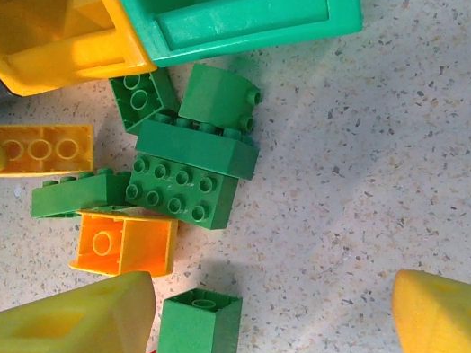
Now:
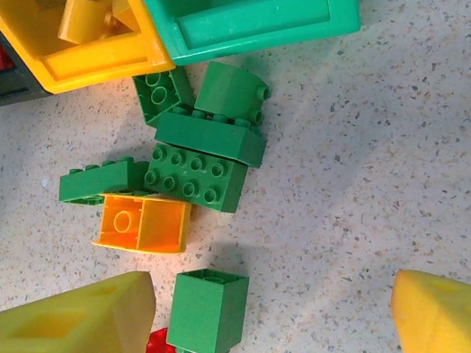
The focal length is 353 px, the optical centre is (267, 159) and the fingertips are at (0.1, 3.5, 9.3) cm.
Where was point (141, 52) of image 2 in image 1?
[117, 52]
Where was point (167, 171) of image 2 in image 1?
[151, 184]
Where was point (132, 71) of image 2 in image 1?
[108, 73]
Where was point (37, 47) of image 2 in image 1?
out of view
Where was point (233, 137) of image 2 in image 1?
[222, 150]
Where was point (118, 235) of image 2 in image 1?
[98, 257]
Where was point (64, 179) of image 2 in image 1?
[37, 192]
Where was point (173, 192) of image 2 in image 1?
[157, 208]
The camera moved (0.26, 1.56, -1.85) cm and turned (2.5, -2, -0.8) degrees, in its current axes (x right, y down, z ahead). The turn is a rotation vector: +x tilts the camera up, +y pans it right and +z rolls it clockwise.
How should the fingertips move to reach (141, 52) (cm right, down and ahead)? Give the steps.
Same point in image 1: (117, 52)
Lens distortion: small
Without the rotation = (117, 52) rotated by (-2.5, 2, 0.8) degrees = (134, 68)
Disparity in y = 68 − 52 = 16 px
Pixels from centre = 68 − 159 = -91 px
Depth = (focal length × move down − pixels from centre × move ahead) / disparity = (353 × 1.56 − (-91) × (-1.85)) / 16 = (550.68 − 168.35) / 16 = 382.33 / 16 = 23.9 cm
Right of the camera = (x − centre x) × depth / focal length = (141 − 267) × 23.9 / 353 = -8.5 cm
Down from the camera = (y − centre y) × depth / focal length = (52 − 159) × 23.9 / 353 = -7.2 cm
From the fingertips = (right, down, depth) − fingertips = (-8.5, -7.2, 23.9) − (0.1, 3.5, 9.3) = (-8.6, -10.7, 14.6) cm
Is that point where the fingertips would close? no
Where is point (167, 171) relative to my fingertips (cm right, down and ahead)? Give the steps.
Same point in image 1: (151, 184)
Lens distortion: small
Without the rotation = (151, 184) rotated by (-2.5, 2, 0.8) degrees = (164, 198)
Disparity in y = 198 − 171 = 27 px
Pixels from centre = 198 − 159 = 39 px
Depth = (focal length × move down − pixels from centre × move ahead) / disparity = (353 × 1.56 − 39 × (-1.85)) / 27 = (550.68 − (-72.15)) / 27 = 622.83 / 27 = 23.1 cm
Right of the camera = (x − centre x) × depth / focal length = (167 − 267) × 23.1 / 353 = -6.5 cm
Down from the camera = (y − centre y) × depth / focal length = (171 − 159) × 23.1 / 353 = 0.8 cm
From the fingertips = (right, down, depth) − fingertips = (-6.5, 0.8, 23.1) − (0.1, 3.5, 9.3) = (-6.6, -2.7, 13.8) cm
Is that point where the fingertips would close? no
